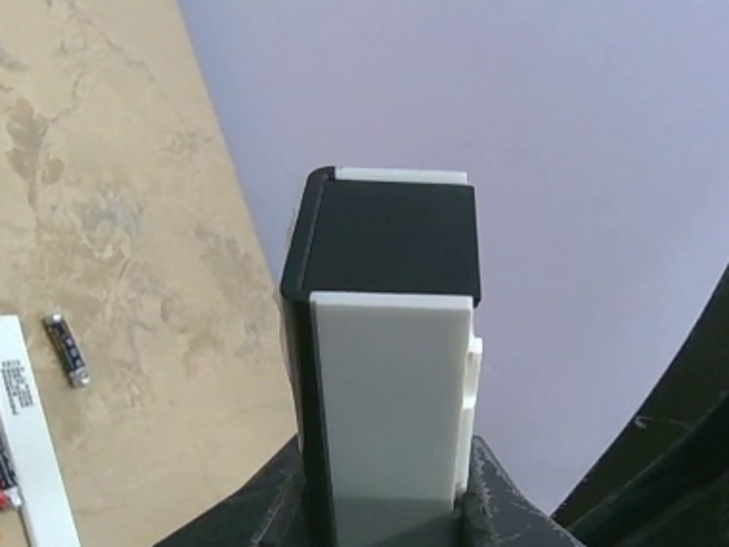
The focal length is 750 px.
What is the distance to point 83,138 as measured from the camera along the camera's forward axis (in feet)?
1.713

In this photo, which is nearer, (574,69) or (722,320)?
(722,320)

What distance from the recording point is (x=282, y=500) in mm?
103

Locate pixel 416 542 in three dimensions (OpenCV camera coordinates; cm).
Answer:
(0.8, 4.1, 11.2)

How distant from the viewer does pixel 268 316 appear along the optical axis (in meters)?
0.707

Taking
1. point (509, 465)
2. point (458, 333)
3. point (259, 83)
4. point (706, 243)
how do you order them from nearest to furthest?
point (458, 333)
point (706, 243)
point (509, 465)
point (259, 83)

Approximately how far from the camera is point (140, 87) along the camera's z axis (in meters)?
0.624

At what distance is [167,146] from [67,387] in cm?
26.5

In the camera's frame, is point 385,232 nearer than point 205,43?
Yes

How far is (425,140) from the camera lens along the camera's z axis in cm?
74.0

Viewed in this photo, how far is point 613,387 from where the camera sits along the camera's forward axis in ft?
2.283

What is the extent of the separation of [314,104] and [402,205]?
0.694 m

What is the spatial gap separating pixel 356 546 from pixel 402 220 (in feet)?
0.171

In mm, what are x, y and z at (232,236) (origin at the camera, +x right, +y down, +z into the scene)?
(-117, -33, 689)

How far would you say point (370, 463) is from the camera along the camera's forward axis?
0.328ft

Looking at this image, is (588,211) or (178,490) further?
(588,211)

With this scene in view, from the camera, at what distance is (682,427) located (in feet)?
0.530

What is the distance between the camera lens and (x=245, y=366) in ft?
2.057

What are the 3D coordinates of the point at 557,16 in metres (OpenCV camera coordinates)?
(0.182, -0.242, 0.703)

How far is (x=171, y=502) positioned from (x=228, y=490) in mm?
72

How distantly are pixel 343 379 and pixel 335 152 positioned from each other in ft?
2.257

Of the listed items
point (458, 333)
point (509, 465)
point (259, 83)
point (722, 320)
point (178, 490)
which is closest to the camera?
point (458, 333)

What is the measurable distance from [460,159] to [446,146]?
1.9 cm
